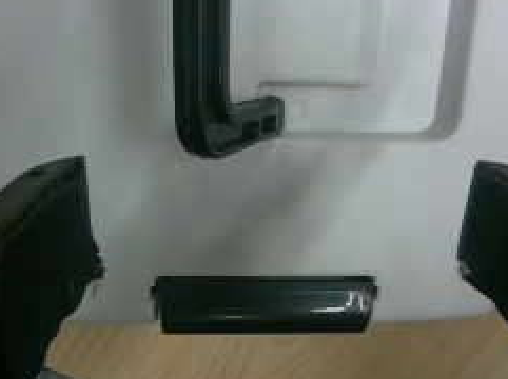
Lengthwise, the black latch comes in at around 6.8cm.
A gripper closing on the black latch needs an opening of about 1.9cm.
